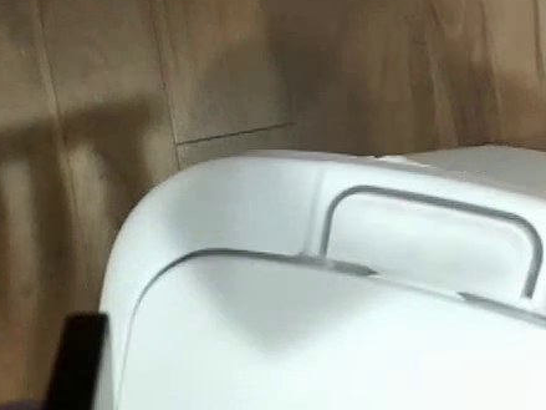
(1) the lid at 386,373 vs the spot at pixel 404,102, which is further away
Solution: It would be the spot at pixel 404,102.
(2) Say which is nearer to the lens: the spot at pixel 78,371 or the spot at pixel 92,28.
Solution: The spot at pixel 78,371, it seems.
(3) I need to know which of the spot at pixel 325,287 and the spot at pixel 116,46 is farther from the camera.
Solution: The spot at pixel 116,46 is the farther one.
